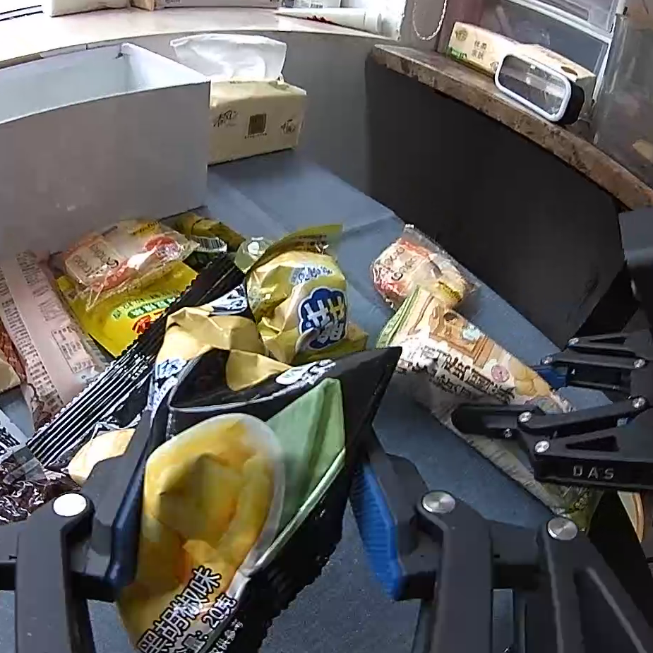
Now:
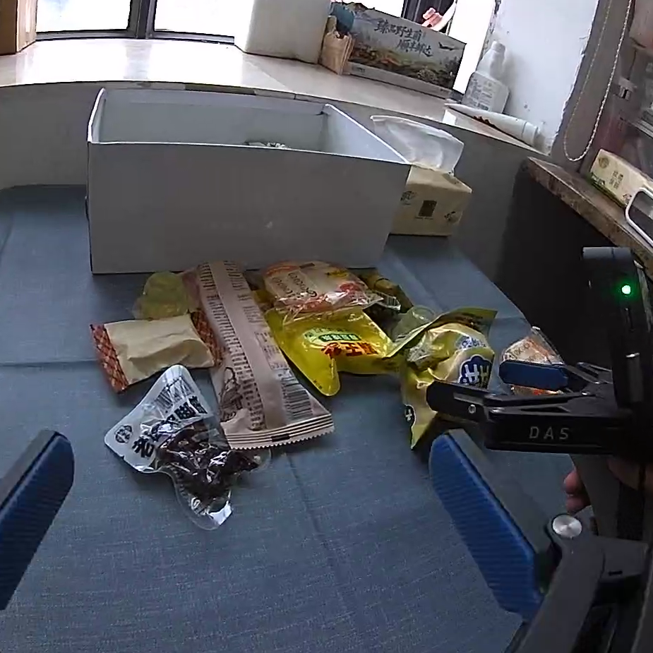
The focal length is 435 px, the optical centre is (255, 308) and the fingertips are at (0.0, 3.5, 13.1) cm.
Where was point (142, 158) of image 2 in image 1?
out of view
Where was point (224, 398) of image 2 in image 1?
[36, 420]
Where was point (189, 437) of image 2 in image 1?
[0, 480]
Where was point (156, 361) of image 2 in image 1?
out of view
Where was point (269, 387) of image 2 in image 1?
[74, 395]
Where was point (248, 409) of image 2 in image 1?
[60, 426]
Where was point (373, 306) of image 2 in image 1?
[192, 255]
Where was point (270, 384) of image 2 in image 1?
[75, 390]
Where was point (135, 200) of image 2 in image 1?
out of view
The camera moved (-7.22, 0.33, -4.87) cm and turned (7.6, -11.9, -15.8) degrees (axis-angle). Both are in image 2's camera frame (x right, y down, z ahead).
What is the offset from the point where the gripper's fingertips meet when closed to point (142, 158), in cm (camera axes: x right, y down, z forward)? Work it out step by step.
Same point in image 1: out of view, so can't triangulate
Depth by eye ≈ 30.9 cm
Right of the camera ≈ -8.5 cm
Down from the camera ≈ -11.4 cm
From the fingertips = (right, down, depth) - fingertips = (-8.5, -11.4, 30.9) - (0.0, 3.5, 13.1) = (-8.5, -14.9, 17.8) cm
If I closed now, would that point be between the fingertips? no
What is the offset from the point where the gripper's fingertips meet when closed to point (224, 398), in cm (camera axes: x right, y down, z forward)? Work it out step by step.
Same point in image 1: (36, 420)
Lens distortion: too large to triangulate
Depth by eye ≈ 27.1 cm
Right of the camera = (x - centre x) · depth / focal length = (224 - 255) · 27.1 / 435 = -1.9 cm
Down from the camera = (y - centre y) · depth / focal length = (398 - 308) · 27.1 / 435 = 5.6 cm
From the fingertips = (right, down, depth) - fingertips = (-1.9, 5.6, 27.1) - (0.0, 3.5, 13.1) = (-1.9, 2.1, 14.0) cm
If I closed now, would that point be between the fingertips? no
